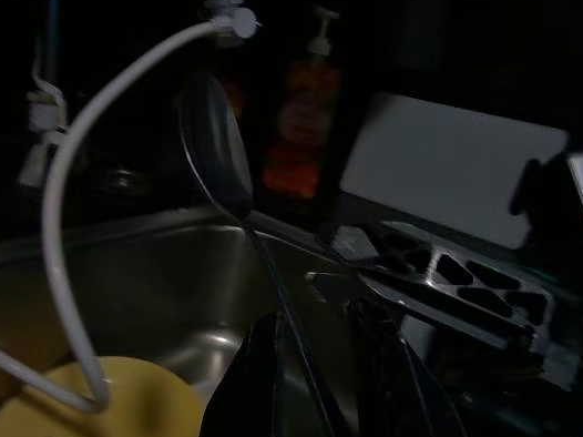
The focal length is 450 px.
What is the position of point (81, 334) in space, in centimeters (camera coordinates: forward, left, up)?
(28.6, 13.6, -7.5)

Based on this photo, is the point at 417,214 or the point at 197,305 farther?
the point at 417,214

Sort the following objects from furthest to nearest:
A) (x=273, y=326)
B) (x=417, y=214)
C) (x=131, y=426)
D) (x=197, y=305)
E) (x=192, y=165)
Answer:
(x=417, y=214), (x=197, y=305), (x=131, y=426), (x=192, y=165), (x=273, y=326)

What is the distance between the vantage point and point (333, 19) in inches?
25.06

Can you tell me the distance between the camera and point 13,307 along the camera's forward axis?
0.382 m

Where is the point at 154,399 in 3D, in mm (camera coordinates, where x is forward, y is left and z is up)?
(445, 138, -183)

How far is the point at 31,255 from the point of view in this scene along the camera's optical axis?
391 millimetres

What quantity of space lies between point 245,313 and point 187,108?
1.540 ft

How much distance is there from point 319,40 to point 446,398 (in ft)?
2.036

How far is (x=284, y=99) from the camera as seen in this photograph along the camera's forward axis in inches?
25.06

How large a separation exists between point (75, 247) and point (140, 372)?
0.144 metres

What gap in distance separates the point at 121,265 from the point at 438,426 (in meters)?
0.451

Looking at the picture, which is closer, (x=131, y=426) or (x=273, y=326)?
(x=273, y=326)

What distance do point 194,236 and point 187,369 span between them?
164 mm

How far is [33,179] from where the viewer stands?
1.334 feet

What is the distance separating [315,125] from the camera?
0.649 m

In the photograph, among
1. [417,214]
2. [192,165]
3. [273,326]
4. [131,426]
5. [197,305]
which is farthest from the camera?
[417,214]

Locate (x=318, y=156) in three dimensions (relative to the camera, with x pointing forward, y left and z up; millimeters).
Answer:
(666, -40, 90)

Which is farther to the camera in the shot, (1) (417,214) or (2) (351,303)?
(1) (417,214)

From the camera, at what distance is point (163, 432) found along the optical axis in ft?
1.401

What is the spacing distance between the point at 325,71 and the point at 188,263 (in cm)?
32.4

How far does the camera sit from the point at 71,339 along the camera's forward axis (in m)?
0.284

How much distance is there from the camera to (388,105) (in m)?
0.754
